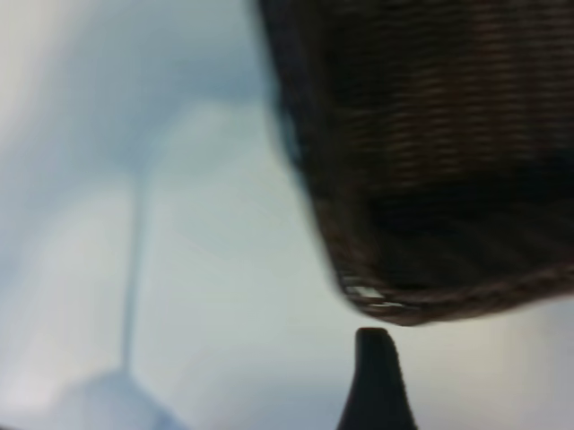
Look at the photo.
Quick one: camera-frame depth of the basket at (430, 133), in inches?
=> Around 10.8 in.
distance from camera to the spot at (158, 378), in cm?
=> Around 28.7 cm.
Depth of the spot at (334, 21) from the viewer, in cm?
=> Around 27.3 cm.
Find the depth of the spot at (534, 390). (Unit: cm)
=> Around 28.0 cm.
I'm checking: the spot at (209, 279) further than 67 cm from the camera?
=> No.
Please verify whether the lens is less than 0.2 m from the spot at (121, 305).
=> No.
